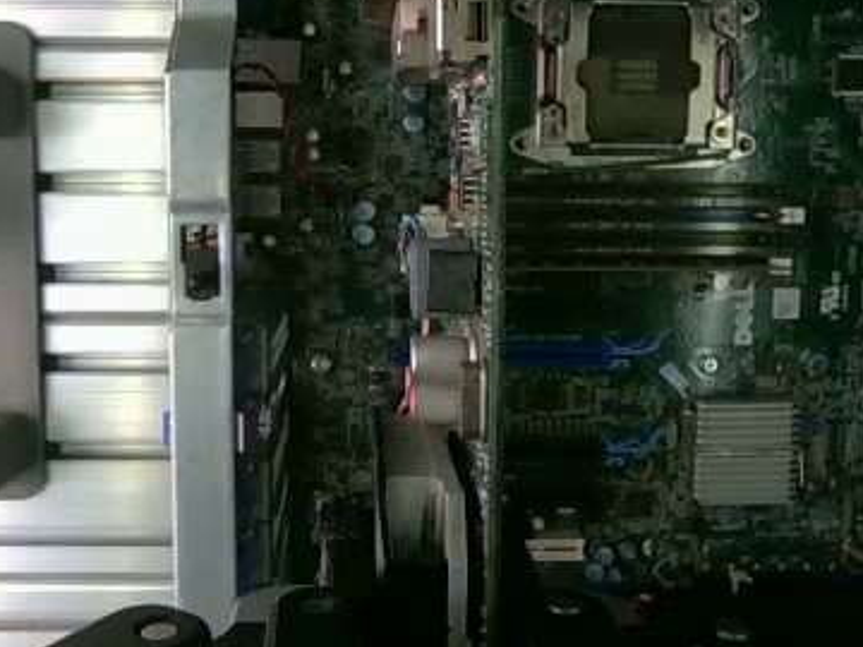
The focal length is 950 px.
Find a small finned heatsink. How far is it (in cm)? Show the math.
Location: (744, 454)
Edges: (744, 401), (744, 506)
Apparent size = 506 - 401 = 105 px
Real size ≈ 4.6 cm
Distance from the camera = focal length · real size / apparent size = 950 · 4.6 / 105 = 41.6 cm
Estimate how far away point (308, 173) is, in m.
0.38
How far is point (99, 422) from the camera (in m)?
0.42
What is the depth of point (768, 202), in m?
0.39
